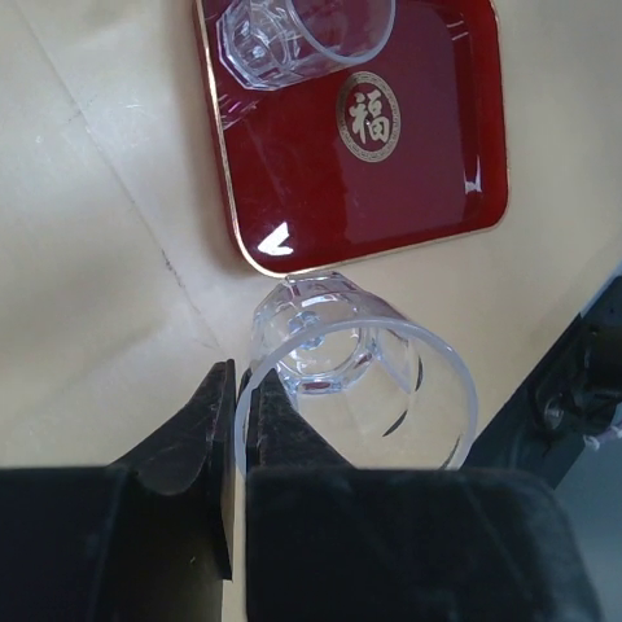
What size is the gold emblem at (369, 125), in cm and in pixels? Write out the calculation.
True size ≈ 5.4 cm
Edges: (369, 73), (369, 161)
Apparent size = 161 - 73 = 88 px
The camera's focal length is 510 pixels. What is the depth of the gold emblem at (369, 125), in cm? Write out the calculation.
Distance from the camera = focal length × true size / apparent size = 510 × 5.4 / 88 = 31.3 cm
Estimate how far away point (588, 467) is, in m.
0.514
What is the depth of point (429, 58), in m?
0.342
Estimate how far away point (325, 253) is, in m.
0.299
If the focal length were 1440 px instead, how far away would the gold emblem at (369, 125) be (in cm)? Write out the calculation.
Distance from the camera = focal length × true size / apparent size = 1440 × 5.4 / 88 = 88.4 cm
